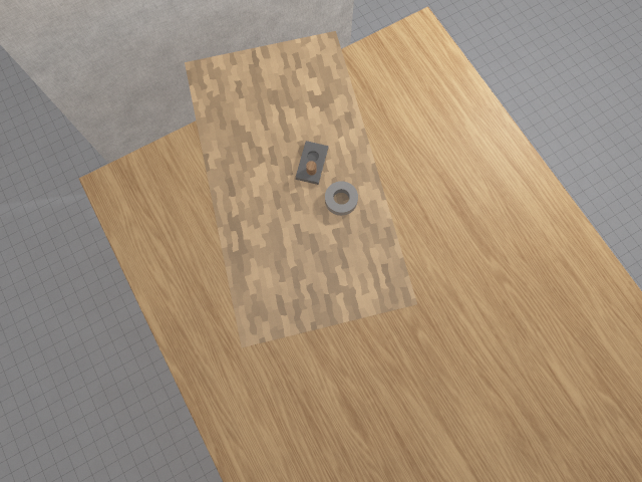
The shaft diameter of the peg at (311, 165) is 20 mm.
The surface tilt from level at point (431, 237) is 0°.
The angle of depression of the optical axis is 74°.
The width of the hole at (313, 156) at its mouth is 24 mm.
